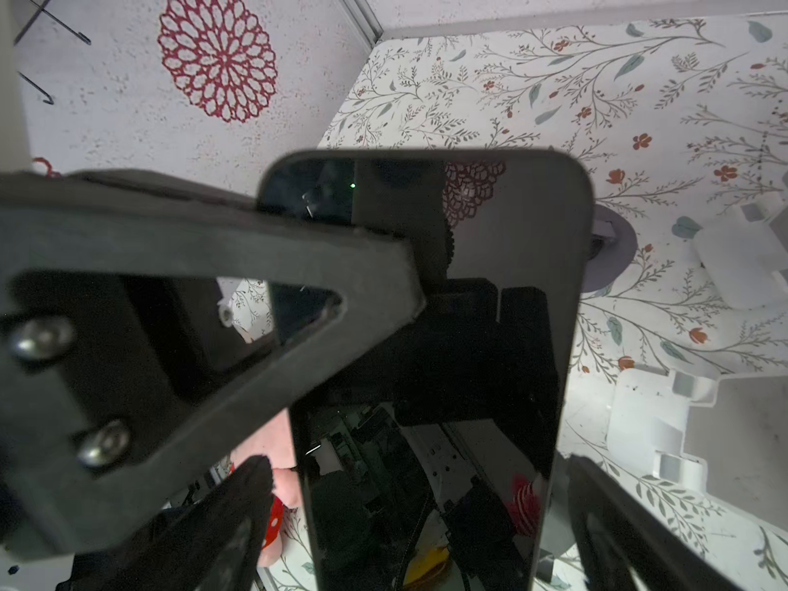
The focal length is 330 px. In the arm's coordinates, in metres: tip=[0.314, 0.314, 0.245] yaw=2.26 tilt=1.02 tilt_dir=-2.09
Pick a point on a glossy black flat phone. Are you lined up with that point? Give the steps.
Glossy black flat phone: pixel (503, 318)
Spot straight below the gripper: (416, 475)
Offset right in the picture ~ 0.035 m
Offset up in the picture ~ 0.031 m
Picture right, in the arm's axes = (cos(yaw), sin(yaw)) = (cos(2.26), sin(2.26)) = (-0.636, 0.772)
Picture up, in the arm's axes = (-sin(yaw), cos(yaw)) = (-0.772, -0.636)
Move = offset right * picture right + offset up * picture up = 0.035 * (-0.636, 0.772) + 0.031 * (-0.772, -0.636) = (-0.046, 0.007) m
Goal = tip + move = (0.314, 0.314) + (-0.046, 0.007) = (0.268, 0.321) m
Length of the move = sqrt((-0.046)**2 + 0.007**2) = 0.047 m
Lined up (within 0.02 m)? 0.047 >= 0.02, so no
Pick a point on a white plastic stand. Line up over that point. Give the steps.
White plastic stand: pixel (641, 410)
Spot straight below the gripper: (416, 475)
Offset right in the picture ~ 0.068 m
Offset up in the picture ~ 0.032 m
Picture right, in the arm's axes = (cos(yaw), sin(yaw)) = (cos(2.26), sin(2.26)) = (-0.636, 0.772)
Picture up, in the arm's axes = (-sin(yaw), cos(yaw)) = (-0.772, -0.636)
Move = offset right * picture right + offset up * picture up = 0.068 * (-0.636, 0.772) + 0.032 * (-0.772, -0.636) = (-0.068, 0.032) m
Goal = tip + move = (0.314, 0.314) + (-0.068, 0.032) = (0.246, 0.346) m
Length of the move = sqrt((-0.068)**2 + 0.032**2) = 0.075 m
Lined up to begin with (within 0.02 m)? 0.075 >= 0.02, so no
